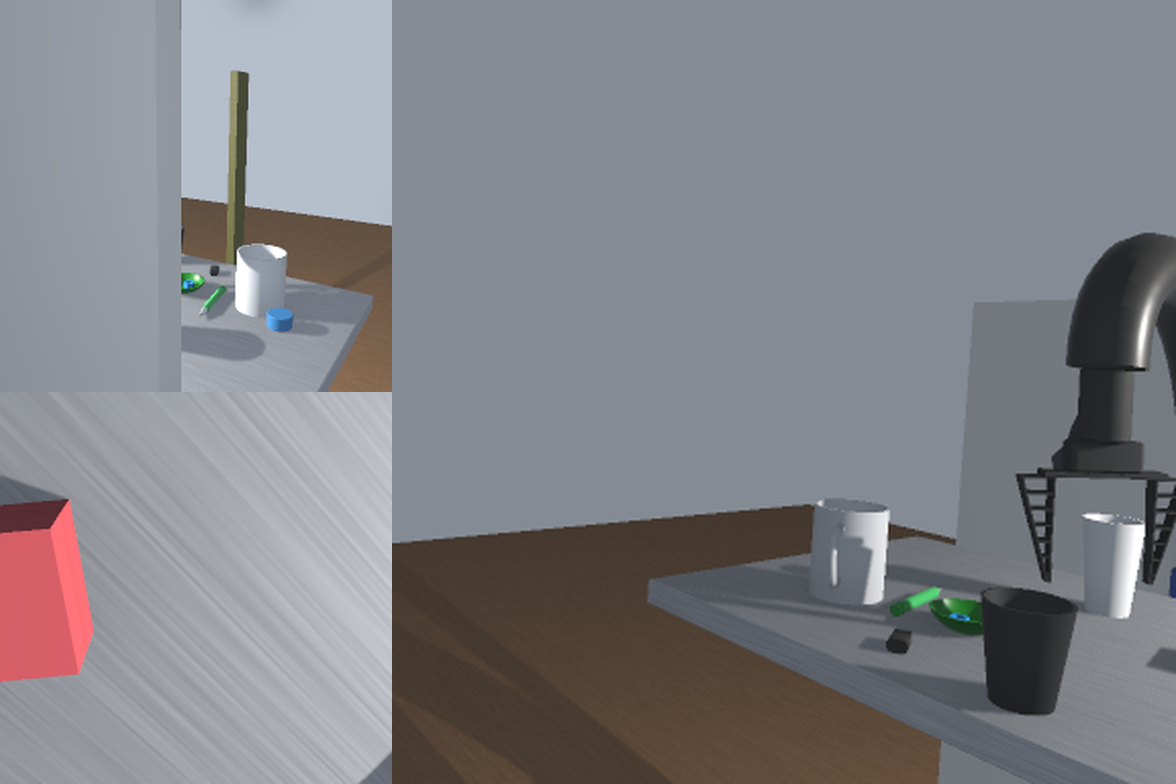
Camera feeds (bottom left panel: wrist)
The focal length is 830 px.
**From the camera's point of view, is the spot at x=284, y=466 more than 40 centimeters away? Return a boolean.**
False

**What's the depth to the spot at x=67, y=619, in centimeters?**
About 16.2 centimeters.

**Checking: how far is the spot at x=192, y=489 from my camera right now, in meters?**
About 0.176 meters.

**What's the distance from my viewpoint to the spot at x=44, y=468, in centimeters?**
About 17.5 centimeters.

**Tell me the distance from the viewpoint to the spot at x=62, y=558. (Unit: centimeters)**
About 16.4 centimeters.

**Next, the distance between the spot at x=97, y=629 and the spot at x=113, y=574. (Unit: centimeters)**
About 1.4 centimeters.

